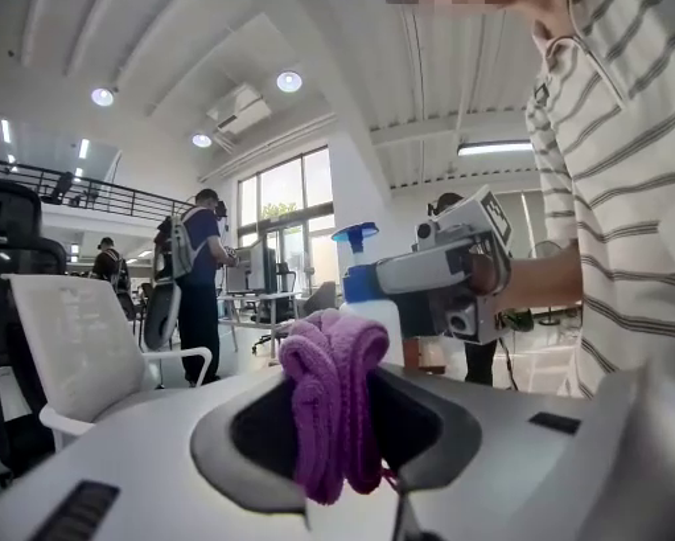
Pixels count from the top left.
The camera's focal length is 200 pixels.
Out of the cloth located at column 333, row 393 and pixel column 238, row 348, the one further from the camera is pixel column 238, row 348.
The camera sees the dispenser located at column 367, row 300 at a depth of 0.13 meters.
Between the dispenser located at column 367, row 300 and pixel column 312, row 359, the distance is 0.06 meters.
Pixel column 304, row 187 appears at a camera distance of 4.85 meters.
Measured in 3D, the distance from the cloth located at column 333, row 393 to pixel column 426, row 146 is 3.15 meters.
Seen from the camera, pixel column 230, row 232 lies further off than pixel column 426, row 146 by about 3.04 meters.
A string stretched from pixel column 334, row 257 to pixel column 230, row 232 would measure 3.32 meters.
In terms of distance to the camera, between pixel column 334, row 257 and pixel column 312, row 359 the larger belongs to pixel column 334, row 257.
